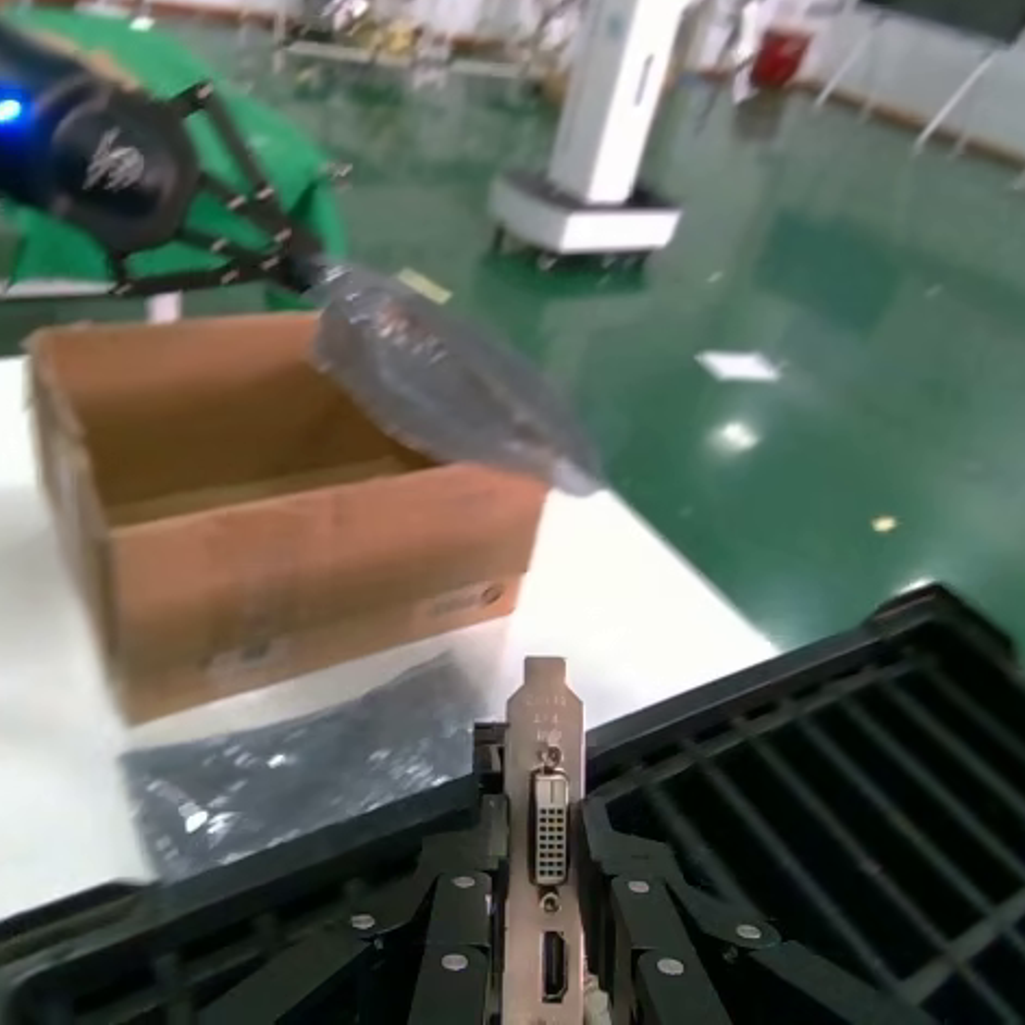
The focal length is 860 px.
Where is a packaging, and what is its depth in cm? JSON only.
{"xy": [257, 540], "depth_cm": 52.1}
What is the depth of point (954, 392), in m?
3.03
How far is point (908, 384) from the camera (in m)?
3.02
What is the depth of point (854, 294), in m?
3.66
